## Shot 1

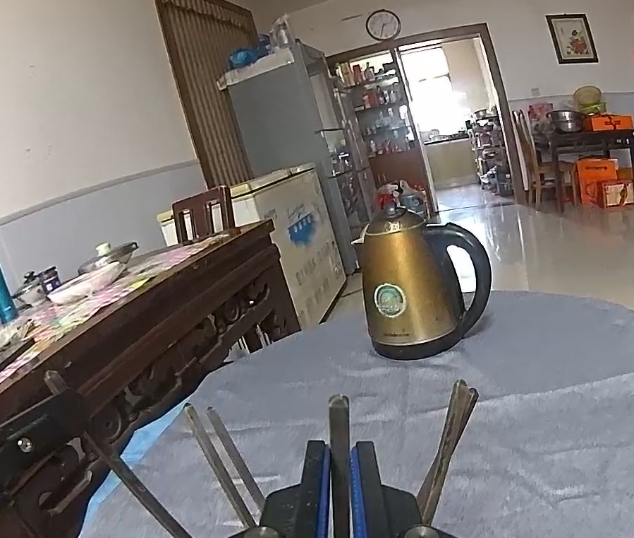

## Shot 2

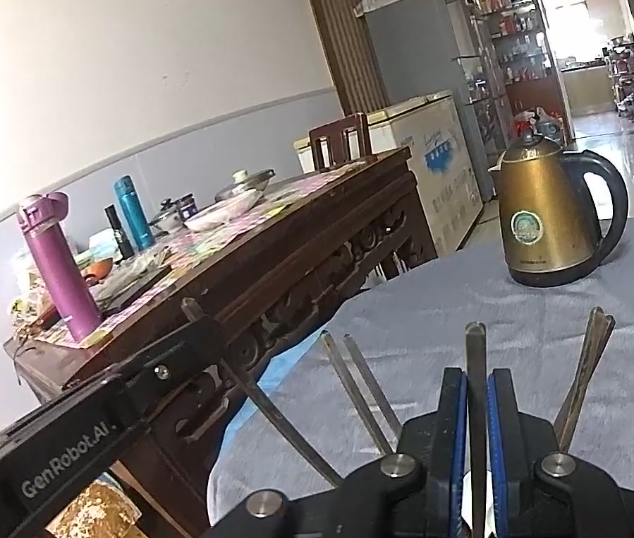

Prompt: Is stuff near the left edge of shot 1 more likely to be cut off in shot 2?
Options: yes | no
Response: no

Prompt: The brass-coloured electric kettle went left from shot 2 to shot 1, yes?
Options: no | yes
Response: yes

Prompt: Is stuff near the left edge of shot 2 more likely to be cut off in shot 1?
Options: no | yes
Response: yes

